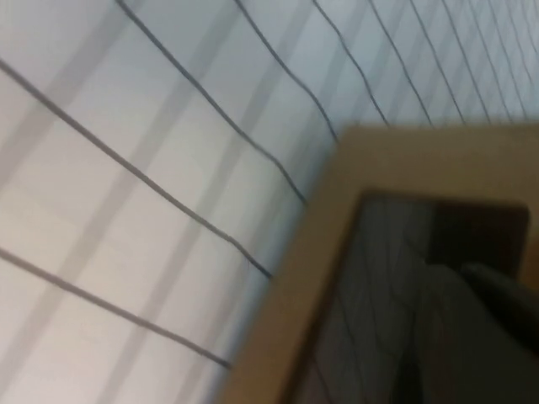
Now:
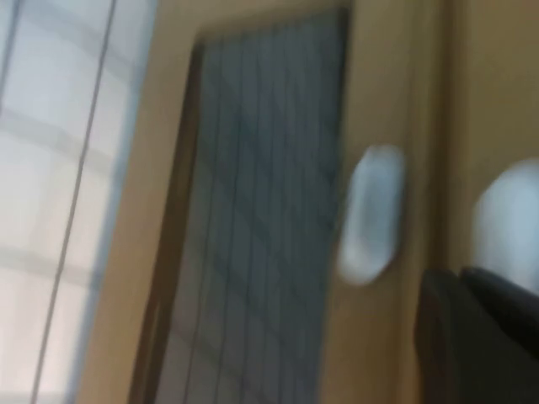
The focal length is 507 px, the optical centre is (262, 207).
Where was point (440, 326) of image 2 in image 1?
on the gripper
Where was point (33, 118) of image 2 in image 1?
[222, 196]
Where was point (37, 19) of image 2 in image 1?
[246, 107]
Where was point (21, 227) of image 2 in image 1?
[190, 295]
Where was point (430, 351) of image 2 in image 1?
on the gripper
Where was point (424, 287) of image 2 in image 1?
on the gripper
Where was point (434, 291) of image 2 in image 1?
on the gripper
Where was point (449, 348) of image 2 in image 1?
on the gripper
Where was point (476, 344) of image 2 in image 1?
on the gripper
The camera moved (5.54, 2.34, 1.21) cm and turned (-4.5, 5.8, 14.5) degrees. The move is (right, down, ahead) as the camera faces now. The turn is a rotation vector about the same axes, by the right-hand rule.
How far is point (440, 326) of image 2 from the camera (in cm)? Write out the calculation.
Match in image 1: it moves with the camera, so can't triangulate
Depth by eye: about 9.7 cm
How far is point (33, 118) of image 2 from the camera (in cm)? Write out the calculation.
Match in image 1: (222, 196)
Lens distortion: small
Corrected for the turn = (222, 196) rotated by (4.5, -5.8, -14.5) degrees = (163, 173)
Parallax in x = 163 - 33 = 130 px
Pixels from centre = 163 - 262 = -99 px
Depth = (focal length * move right - pixels from centre * move ahead) / parallax = (507 * 5.54 - (-99) * 1.21) / 130 = (2808.78 - (-119.79)) / 130 = 2928.57 / 130 = 22.5 cm
